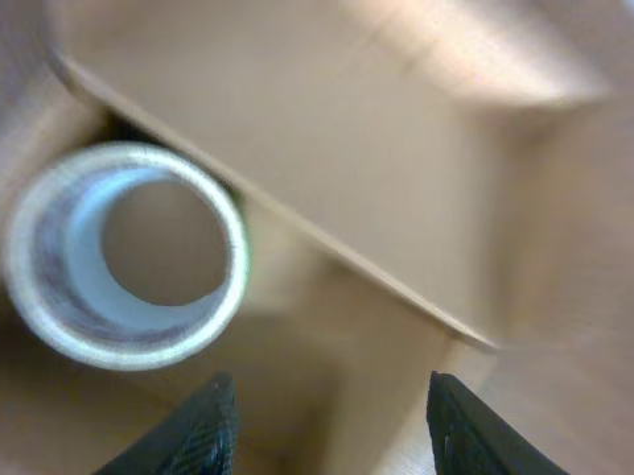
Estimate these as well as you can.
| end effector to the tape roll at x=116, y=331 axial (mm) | 85 |
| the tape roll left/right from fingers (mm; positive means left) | 99 |
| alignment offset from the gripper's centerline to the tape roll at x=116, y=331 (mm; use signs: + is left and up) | [99, -49] |
